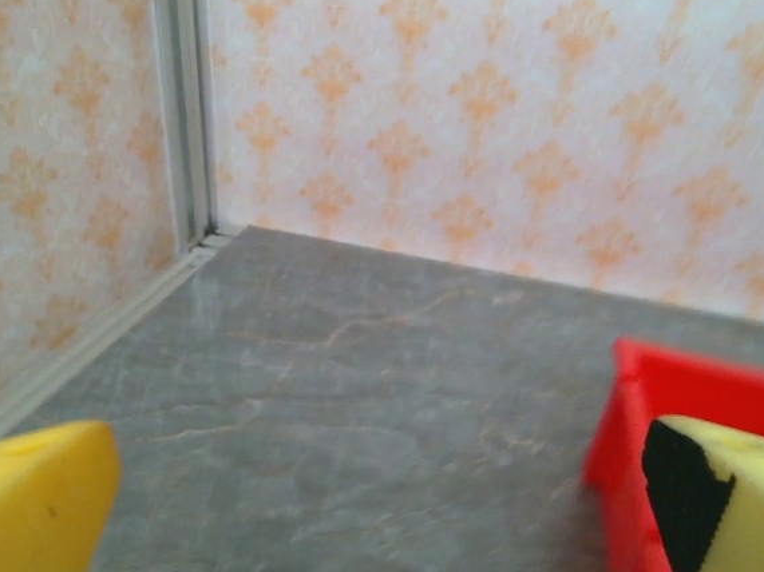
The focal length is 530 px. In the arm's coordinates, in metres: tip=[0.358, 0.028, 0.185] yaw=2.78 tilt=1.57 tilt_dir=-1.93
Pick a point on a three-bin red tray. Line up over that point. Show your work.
Three-bin red tray: pixel (662, 381)
Where the gripper would land: below the picture
Offset right in the picture ≈ 0.162 m
Offset up in the picture ≈ 0.155 m
Picture right, in the arm's axes = (cos(yaw), sin(yaw)) = (cos(2.78), sin(2.78)) = (-0.935, 0.354)
Picture up, in the arm's axes = (-sin(yaw), cos(yaw)) = (-0.354, -0.935)
Move = offset right × picture right + offset up × picture up = 0.162 × (-0.935, 0.354) + 0.155 × (-0.354, -0.935) = (-0.206, -0.088) m
Goal = tip + move = (0.358, 0.028) + (-0.206, -0.088) = (0.152, -0.060) m
Length of the move = √((-0.206)² + (-0.088)²) = 0.224 m
Lined up to begin with (within 0.02 m)? 0.224 ≥ 0.02, so no
